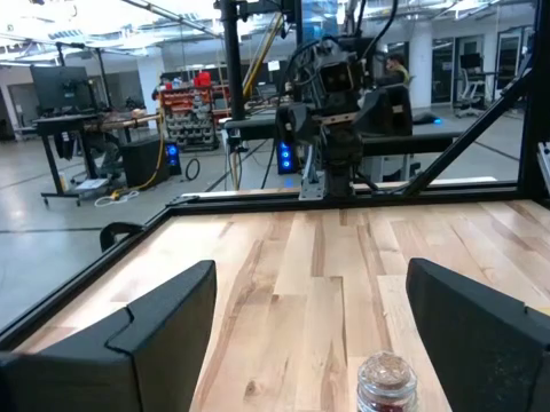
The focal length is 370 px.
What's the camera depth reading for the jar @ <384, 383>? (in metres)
0.25 m.
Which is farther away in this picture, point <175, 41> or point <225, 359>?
Point <175, 41>.
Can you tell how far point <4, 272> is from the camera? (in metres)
2.82 m.
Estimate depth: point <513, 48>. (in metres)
4.62 m.
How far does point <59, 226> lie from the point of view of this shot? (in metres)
3.73 m.
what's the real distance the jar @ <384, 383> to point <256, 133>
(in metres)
1.11 m.
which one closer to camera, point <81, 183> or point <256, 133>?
Point <256, 133>.
